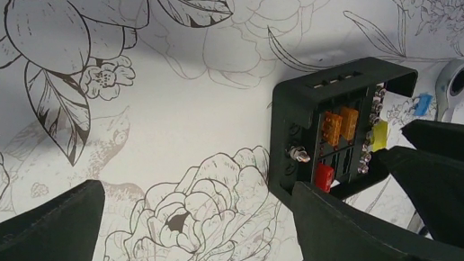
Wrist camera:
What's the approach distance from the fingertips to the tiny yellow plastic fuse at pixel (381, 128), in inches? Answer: Looks like 2.9 inches.
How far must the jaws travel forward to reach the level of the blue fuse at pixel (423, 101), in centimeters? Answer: Still 13.3 centimeters.
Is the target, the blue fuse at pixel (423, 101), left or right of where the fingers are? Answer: Easy: right.
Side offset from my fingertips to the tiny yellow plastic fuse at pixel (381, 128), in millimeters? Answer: Around 126 millimeters to the right.
